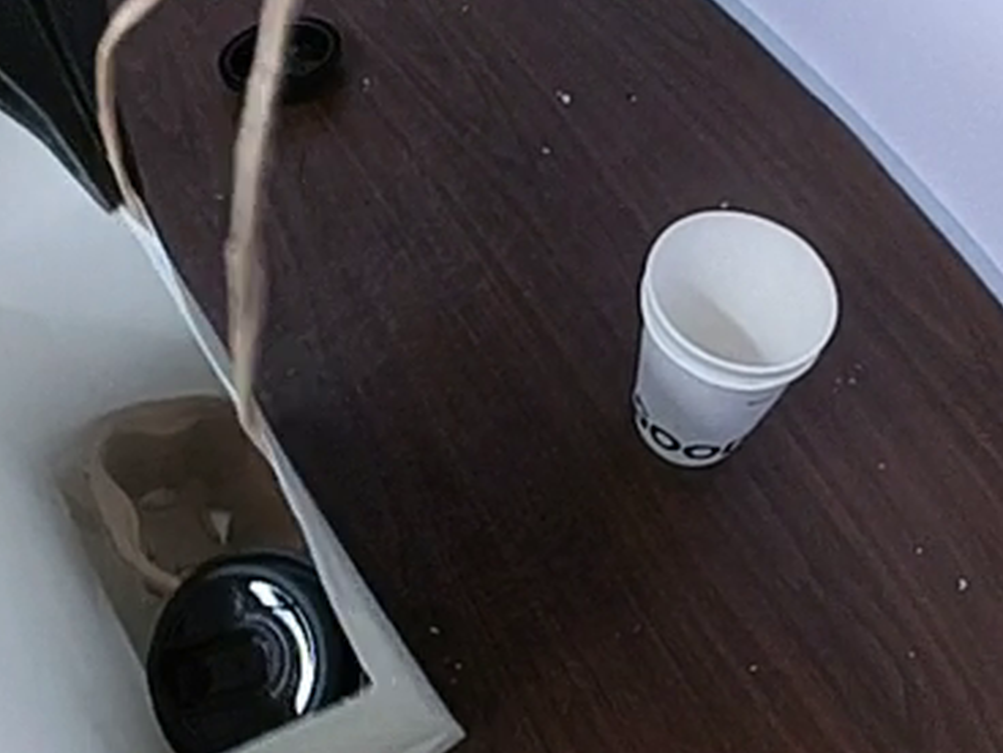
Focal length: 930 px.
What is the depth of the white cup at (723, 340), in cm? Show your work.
True span ≈ 8.1 cm
Opposite edges: (647, 270), (781, 394)
Span in pixels = √((781 − 647)² + (394 − 270)²) = 183 px
Depth = focal length × true span / span in pixels = 930 × 8.1 / 183 = 41.2 cm
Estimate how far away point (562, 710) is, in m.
0.442
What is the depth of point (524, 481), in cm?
49.2
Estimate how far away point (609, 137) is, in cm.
59.5
